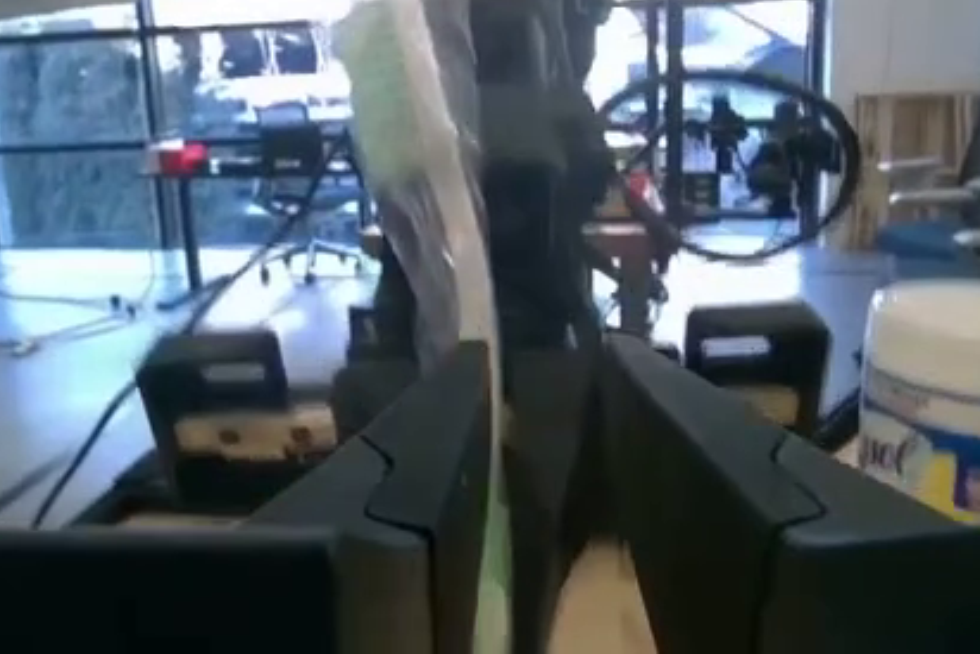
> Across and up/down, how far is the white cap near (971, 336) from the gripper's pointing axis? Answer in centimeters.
right 22.3 centimeters, then down 11.6 centimeters
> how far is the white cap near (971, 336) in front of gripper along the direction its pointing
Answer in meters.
0.232 meters
